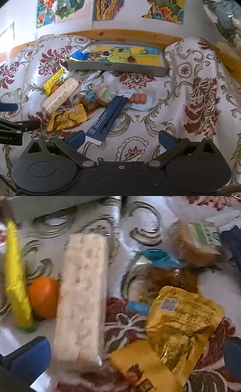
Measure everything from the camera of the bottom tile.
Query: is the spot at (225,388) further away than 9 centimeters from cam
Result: Yes.
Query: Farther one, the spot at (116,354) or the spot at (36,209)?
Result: spot at (36,209)
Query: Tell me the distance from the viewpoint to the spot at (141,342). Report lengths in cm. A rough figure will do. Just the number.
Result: 20
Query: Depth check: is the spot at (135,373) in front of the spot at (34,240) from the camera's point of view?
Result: Yes.
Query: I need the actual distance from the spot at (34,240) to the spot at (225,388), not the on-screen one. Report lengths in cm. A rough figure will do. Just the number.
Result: 26
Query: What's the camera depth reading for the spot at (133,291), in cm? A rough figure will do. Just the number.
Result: 25
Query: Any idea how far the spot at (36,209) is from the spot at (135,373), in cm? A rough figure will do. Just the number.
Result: 22
